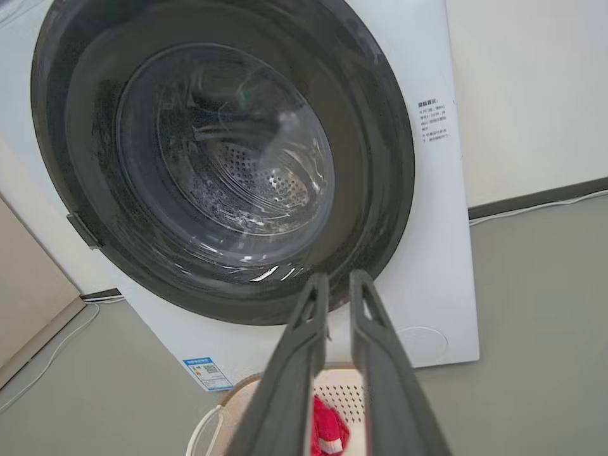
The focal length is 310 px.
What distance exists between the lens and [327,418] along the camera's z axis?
52.4 centimetres

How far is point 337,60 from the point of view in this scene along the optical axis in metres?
0.290

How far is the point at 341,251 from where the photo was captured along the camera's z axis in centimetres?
42.2

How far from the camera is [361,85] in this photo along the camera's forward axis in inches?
11.79

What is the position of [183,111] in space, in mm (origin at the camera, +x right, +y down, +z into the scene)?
(-154, -150, 414)

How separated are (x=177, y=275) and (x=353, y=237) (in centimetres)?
28.6

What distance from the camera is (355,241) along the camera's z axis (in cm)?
40.8

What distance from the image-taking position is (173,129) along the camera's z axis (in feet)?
1.417

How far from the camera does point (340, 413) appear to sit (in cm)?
52.2

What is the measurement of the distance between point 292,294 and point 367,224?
16.1 centimetres

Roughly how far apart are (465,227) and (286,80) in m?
0.296

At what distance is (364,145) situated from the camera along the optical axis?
0.334 meters

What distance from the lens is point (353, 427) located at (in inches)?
20.23

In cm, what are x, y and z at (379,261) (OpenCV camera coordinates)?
(10.5, 4.7, 42.5)

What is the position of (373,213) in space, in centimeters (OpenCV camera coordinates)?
(8.7, -1.8, 37.8)

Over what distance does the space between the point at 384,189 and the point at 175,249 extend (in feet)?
1.085
